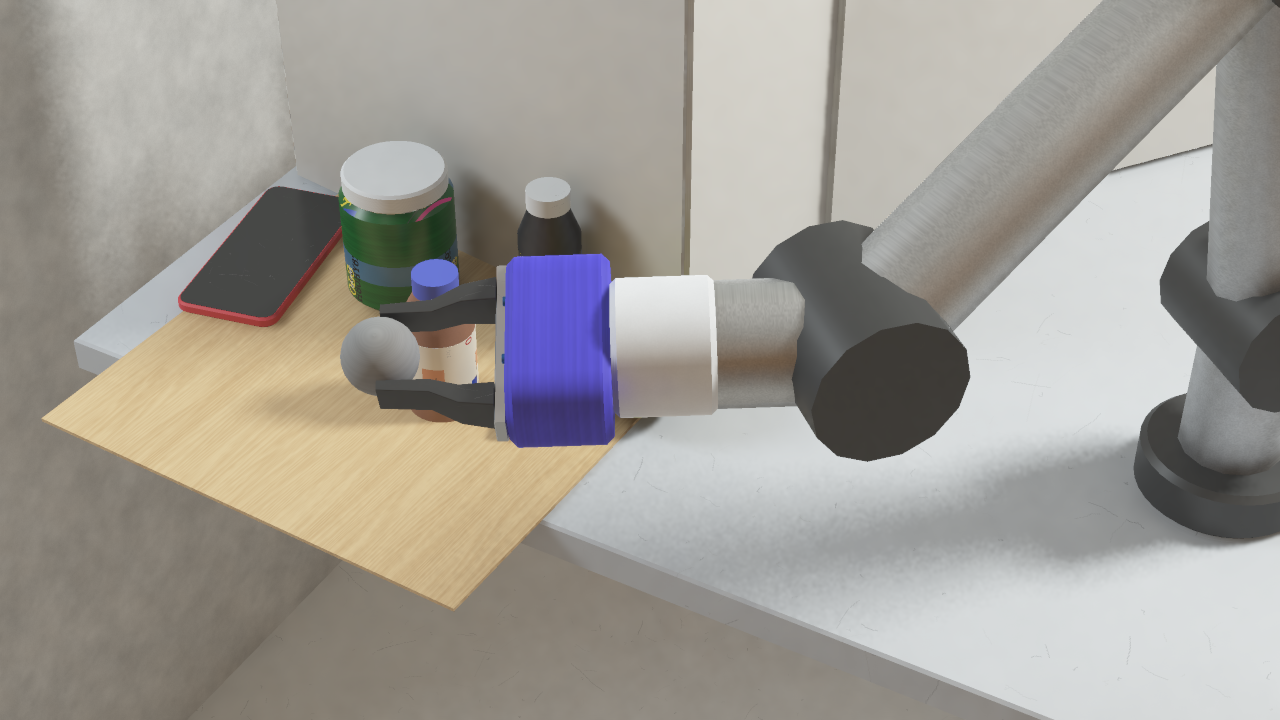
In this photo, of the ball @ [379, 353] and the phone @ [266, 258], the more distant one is the phone.
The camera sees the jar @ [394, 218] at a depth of 1.40 metres.
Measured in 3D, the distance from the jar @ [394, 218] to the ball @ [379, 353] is 0.39 metres.
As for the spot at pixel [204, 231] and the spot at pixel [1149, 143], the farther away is the spot at pixel [204, 231].
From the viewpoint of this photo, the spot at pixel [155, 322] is 1.45 metres away.
